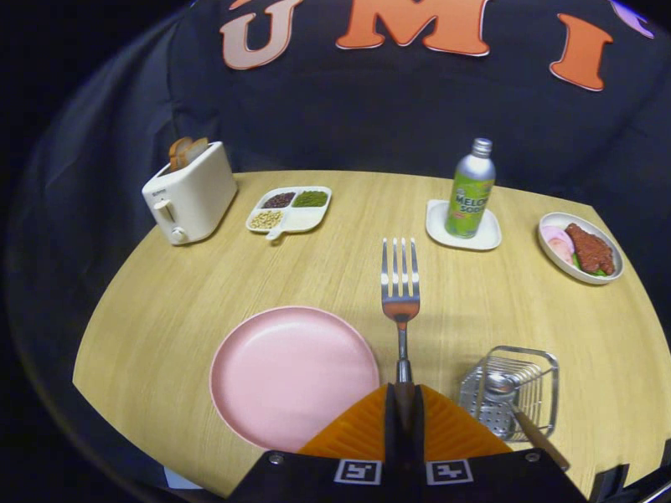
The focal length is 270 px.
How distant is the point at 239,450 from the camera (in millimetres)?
231

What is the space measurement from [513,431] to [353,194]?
58.5 centimetres

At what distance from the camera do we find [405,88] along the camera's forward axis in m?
0.540

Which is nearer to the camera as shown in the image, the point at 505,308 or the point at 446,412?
the point at 446,412

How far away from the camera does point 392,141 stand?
671 millimetres

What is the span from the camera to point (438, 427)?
8.0cm

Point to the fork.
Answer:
(400, 295)

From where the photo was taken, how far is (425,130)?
2.000ft

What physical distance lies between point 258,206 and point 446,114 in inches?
19.82

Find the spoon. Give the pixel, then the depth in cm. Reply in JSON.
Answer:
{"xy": [499, 386], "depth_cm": 22.2}

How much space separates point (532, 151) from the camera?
20.68 inches

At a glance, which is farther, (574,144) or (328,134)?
(328,134)

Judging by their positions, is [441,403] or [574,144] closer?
[441,403]

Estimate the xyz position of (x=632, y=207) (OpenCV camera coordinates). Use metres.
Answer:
(0.783, -0.178, 0.405)

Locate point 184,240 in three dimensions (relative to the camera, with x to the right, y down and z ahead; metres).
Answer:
(-0.329, -0.035, 0.529)

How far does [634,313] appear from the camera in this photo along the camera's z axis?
0.244m

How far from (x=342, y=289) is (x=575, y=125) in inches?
27.50

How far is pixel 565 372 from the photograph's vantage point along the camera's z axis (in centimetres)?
22.5

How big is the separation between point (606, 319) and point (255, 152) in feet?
3.516
